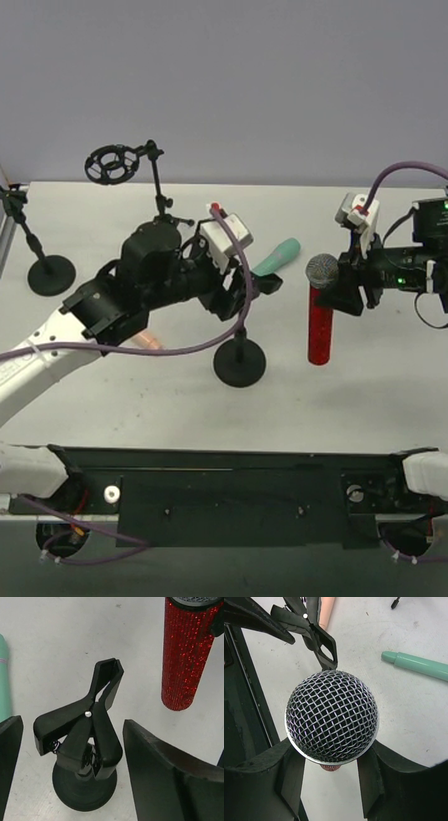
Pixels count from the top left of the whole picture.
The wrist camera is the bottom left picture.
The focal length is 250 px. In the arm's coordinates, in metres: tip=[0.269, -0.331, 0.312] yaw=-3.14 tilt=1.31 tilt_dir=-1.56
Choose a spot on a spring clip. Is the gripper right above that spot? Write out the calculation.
Spring clip: pixel (87, 717)
Spot straight below the gripper: (71, 723)
Offset right in the image: about 0.009 m
Offset up in the image: about 0.001 m
Image right, in the arm's axes = (cos(yaw), sin(yaw)) = (cos(-3.14), sin(-3.14)) = (-1.000, -0.002)
Image up, in the arm's axes = (-sin(yaw), cos(yaw)) = (0.002, -1.000)
Move = offset right * image right + offset up * image up = 0.009 * (-1.000, -0.002) + 0.001 * (0.002, -1.000) = (-0.009, -0.001) m
New position = tip + move = (0.269, -0.331) + (-0.009, -0.001) = (0.260, -0.332) m
Length of the move = sqrt((-0.009)^2 + (-0.001)^2) = 0.009 m
Lined up (within 0.02 m)? 0.009 < 0.02, so yes
